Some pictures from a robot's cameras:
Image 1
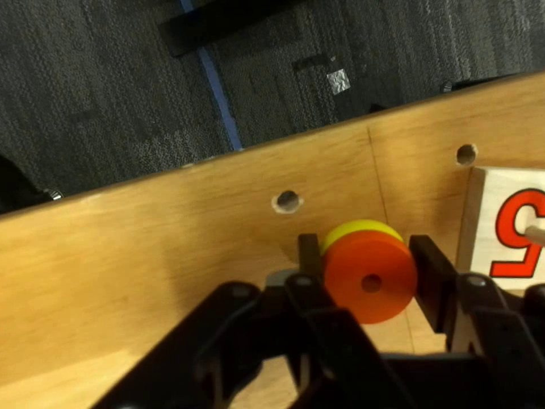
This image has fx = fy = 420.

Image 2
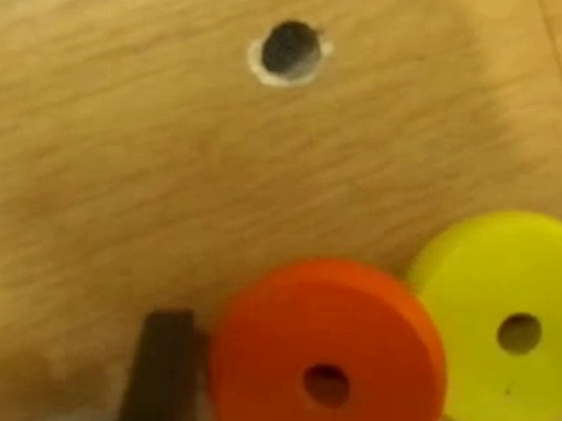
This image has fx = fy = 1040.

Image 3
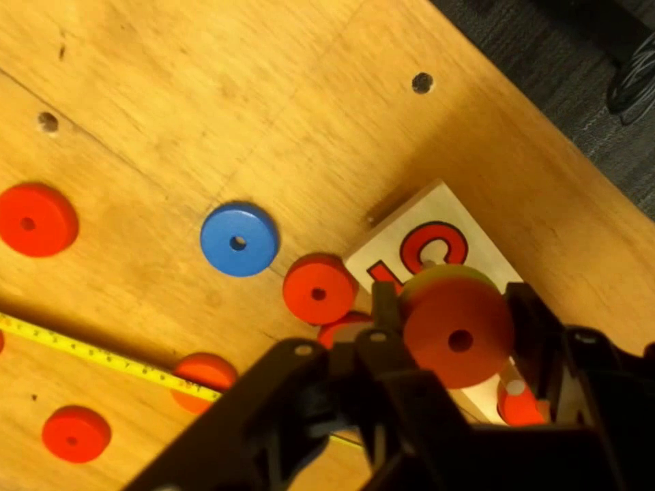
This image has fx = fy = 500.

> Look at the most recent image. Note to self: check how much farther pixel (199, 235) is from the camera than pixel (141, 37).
Around 3 centimetres deeper.
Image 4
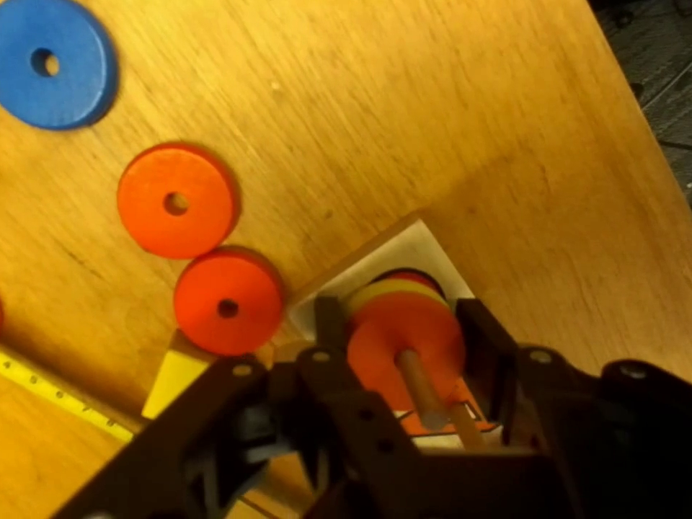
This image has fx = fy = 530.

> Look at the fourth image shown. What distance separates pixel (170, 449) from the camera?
9 centimetres, roughly.
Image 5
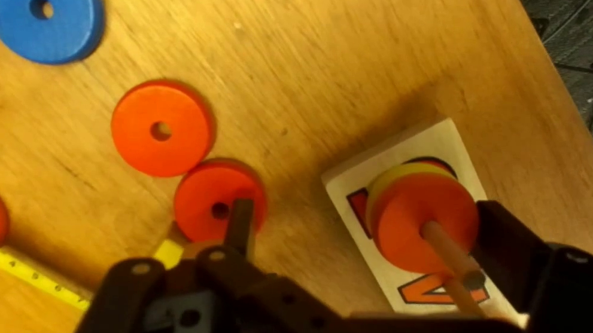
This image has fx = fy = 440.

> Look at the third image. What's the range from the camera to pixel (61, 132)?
The depth is 24 centimetres.
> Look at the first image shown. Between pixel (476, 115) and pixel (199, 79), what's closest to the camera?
That's pixel (476, 115).
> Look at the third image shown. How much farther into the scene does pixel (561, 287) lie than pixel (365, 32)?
Around 4 centimetres, I think.
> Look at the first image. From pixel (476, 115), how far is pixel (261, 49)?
About 88 centimetres.
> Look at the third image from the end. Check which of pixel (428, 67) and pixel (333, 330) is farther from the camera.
Pixel (333, 330) is further.
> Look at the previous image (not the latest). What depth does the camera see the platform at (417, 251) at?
The platform at (417, 251) sits about 17 centimetres away.
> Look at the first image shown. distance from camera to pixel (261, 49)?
Depth: 98 centimetres.
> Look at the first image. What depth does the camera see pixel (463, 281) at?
That's 12 centimetres.
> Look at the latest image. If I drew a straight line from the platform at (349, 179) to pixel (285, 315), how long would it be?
They're about 9 centimetres apart.
